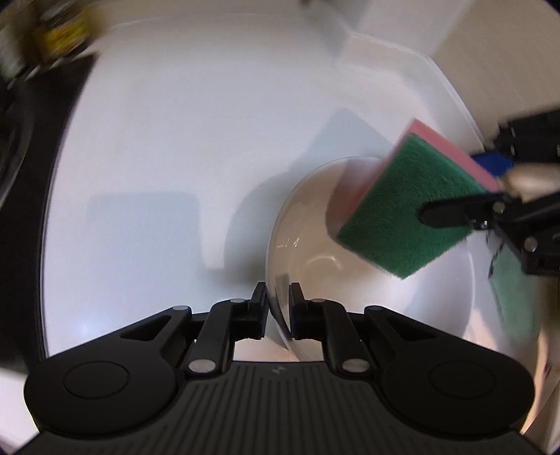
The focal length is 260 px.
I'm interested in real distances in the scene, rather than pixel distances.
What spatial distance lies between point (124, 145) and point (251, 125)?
0.411 ft

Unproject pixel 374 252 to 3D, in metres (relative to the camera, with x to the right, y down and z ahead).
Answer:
(0.070, 0.017, 0.184)

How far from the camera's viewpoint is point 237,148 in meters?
0.23

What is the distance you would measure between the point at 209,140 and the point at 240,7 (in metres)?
0.25

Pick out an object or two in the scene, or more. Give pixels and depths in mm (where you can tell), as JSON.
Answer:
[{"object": "black stove", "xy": [25, 147]}, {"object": "bowl", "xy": [378, 280], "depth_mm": 197}, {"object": "white counter", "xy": [182, 147], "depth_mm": 215}, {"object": "sponge", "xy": [409, 207], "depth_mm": 151}]

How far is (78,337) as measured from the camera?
0.480 ft

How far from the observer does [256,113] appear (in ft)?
0.80

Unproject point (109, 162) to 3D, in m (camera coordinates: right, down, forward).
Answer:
(-0.156, -0.061, 0.195)

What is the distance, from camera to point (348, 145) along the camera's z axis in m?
0.26

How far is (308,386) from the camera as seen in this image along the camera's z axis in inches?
2.09

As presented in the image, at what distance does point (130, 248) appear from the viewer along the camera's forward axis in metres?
0.18

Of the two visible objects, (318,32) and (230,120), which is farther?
(318,32)

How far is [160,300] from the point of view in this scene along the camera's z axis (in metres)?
0.17

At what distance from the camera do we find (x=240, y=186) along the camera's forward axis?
0.710 ft

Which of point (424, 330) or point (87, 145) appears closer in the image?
point (424, 330)

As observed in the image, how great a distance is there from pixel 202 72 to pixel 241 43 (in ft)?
0.27

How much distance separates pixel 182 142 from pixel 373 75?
11.06 inches

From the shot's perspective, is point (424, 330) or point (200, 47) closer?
point (424, 330)
